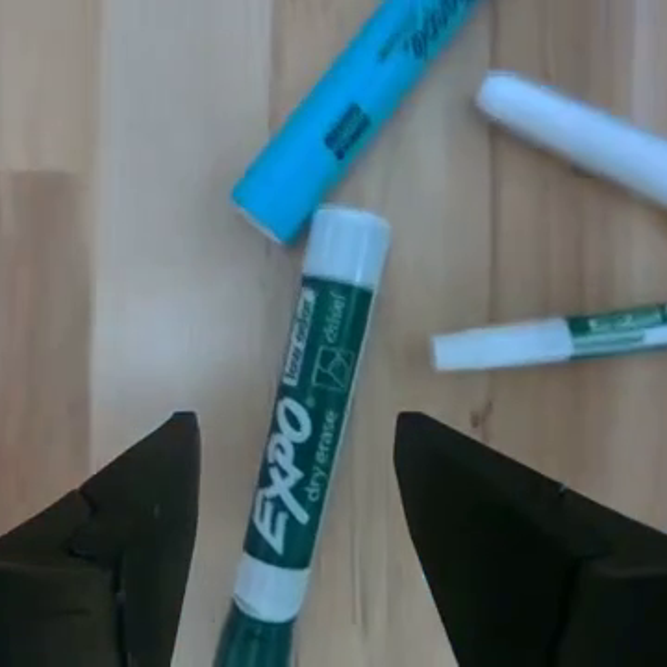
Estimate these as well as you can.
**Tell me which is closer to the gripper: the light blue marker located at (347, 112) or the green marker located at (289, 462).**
green marker

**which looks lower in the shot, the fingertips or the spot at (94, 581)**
the spot at (94, 581)

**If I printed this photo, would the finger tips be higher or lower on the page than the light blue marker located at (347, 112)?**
lower

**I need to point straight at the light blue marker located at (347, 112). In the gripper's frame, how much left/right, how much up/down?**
right: 1.2 cm; up: 5.7 cm

